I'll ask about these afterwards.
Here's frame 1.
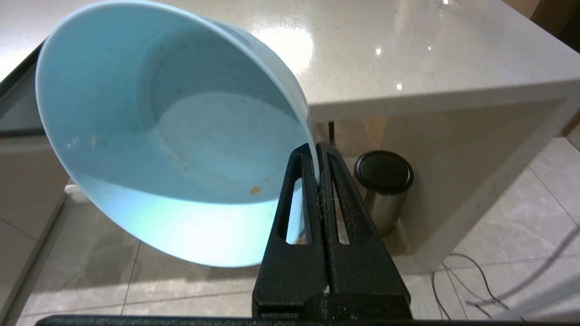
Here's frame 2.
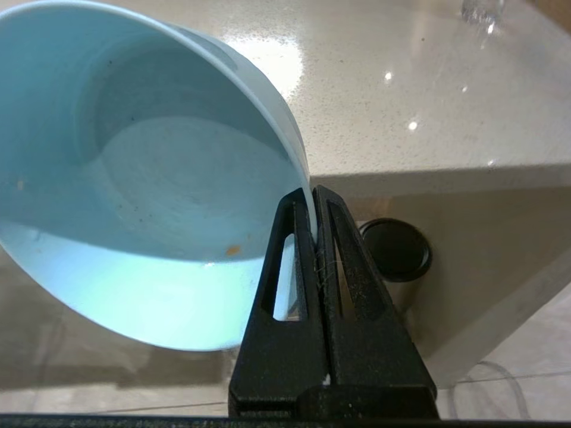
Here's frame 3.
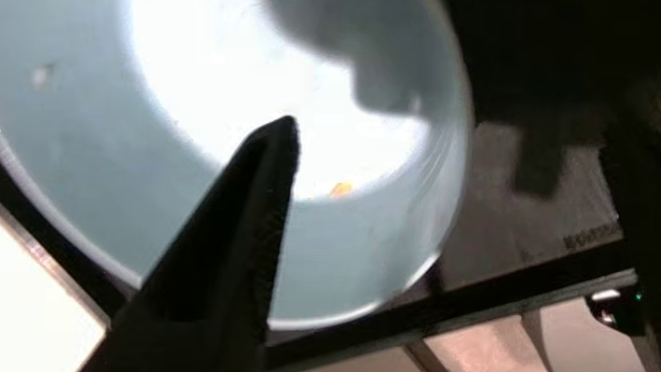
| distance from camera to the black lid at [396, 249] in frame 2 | 0.984 m |
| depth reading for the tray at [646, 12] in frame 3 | 0.137 m |
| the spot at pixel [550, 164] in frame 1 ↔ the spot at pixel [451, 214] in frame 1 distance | 0.939 m |
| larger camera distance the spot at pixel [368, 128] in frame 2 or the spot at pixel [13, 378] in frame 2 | the spot at pixel [13, 378] in frame 2 |
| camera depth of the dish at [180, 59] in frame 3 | 0.188 m |
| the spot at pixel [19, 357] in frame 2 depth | 1.086 m |
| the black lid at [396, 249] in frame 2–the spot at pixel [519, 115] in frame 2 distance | 0.559 m |
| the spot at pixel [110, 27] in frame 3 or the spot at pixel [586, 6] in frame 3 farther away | the spot at pixel [110, 27] in frame 3 |
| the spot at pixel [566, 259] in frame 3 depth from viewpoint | 0.180 m |
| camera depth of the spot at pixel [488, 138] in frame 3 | 0.168 m |
